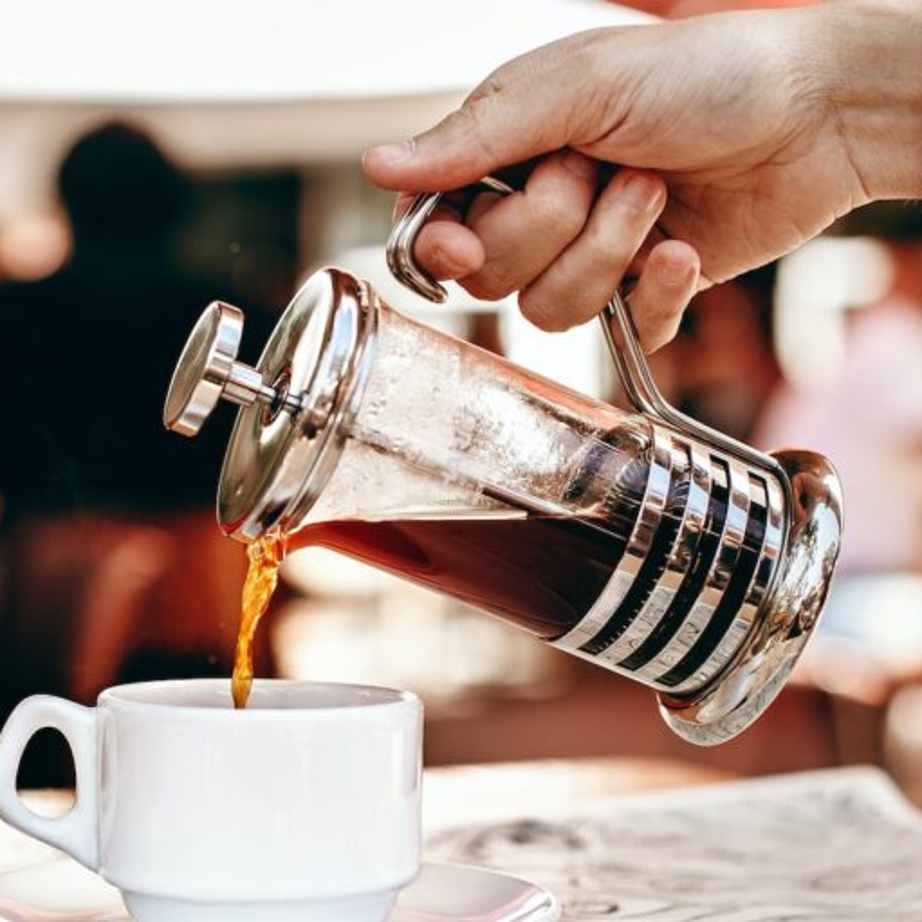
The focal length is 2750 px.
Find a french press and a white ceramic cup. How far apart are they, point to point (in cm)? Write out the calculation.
French press: at (524, 493), depth ~ 71.0 cm
White ceramic cup: at (235, 805), depth ~ 67.1 cm
Gap in the image plane ~ 10.7 cm
Depth gap = 71.0 - 67.1 = 3.9 cm
Straight-line distance = sqrt(gap in the image plane**2 + depth gap**2) = sqrt(10.7**2 + 3.9**2) = 11.4 cm
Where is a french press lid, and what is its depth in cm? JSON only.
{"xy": [276, 397], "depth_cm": 69.1}
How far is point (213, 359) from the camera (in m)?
0.69
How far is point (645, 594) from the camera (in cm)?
73.5
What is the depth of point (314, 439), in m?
0.67
